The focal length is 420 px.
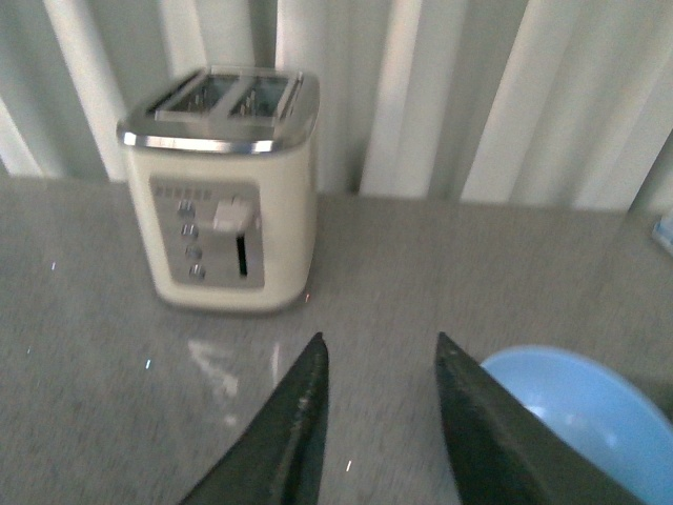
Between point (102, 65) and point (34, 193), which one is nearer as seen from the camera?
point (102, 65)

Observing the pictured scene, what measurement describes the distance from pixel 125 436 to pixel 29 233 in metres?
0.36

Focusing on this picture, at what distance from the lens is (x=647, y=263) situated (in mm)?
540

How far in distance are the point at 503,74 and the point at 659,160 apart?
11.59 inches

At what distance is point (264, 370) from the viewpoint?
36.2cm

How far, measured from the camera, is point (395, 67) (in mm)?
512

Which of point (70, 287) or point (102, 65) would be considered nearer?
point (70, 287)

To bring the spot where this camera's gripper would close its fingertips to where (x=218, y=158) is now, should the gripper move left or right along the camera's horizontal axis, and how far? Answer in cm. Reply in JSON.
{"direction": "left", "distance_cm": 9.4}

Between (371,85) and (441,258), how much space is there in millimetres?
243

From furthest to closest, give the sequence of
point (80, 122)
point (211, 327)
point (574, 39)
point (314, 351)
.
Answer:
point (80, 122)
point (574, 39)
point (211, 327)
point (314, 351)

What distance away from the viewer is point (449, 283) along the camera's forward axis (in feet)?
1.58

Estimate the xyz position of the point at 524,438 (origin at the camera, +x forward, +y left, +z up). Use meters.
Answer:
(0.066, -0.030, -0.029)

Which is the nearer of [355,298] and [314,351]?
[314,351]

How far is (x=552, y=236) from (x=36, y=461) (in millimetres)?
615

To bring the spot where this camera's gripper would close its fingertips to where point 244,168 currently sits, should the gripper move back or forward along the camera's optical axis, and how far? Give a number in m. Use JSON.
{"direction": "forward", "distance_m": 0.205}

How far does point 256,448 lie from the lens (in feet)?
0.21

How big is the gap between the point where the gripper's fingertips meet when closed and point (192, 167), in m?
0.25

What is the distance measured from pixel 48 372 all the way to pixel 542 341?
1.464ft

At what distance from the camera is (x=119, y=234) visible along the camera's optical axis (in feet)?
1.75

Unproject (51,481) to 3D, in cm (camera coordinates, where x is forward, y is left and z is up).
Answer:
(27.6, 18.9, -14.7)

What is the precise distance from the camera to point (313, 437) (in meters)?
0.08

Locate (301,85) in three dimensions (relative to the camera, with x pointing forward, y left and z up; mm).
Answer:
(442, 37, 183)

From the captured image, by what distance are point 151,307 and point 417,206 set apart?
39.9cm

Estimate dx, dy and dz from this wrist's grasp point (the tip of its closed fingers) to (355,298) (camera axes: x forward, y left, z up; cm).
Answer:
(34.8, -1.2, -2.1)

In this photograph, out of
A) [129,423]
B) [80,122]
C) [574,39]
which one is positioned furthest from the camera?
[80,122]

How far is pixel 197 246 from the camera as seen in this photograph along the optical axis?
34.7cm

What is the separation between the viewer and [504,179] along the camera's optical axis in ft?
2.04
